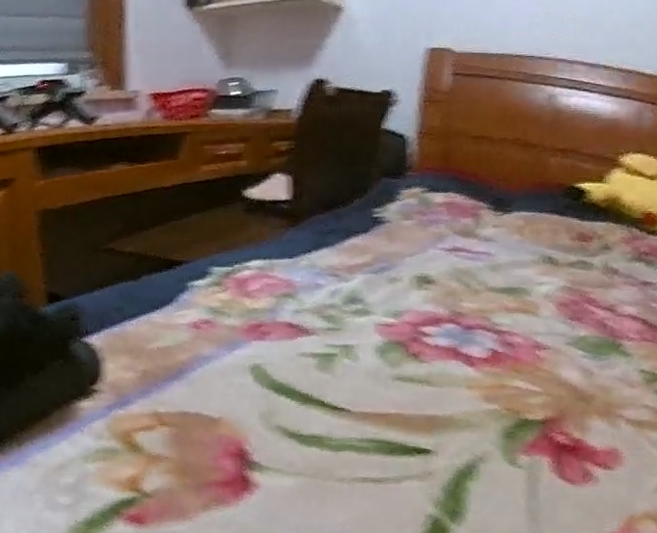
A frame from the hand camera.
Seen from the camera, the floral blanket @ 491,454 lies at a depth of 47.7 centimeters.
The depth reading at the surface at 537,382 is 62.8 centimeters.
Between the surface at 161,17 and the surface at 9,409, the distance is 195.5 centimeters.
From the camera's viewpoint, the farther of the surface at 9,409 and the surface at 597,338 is the surface at 597,338.
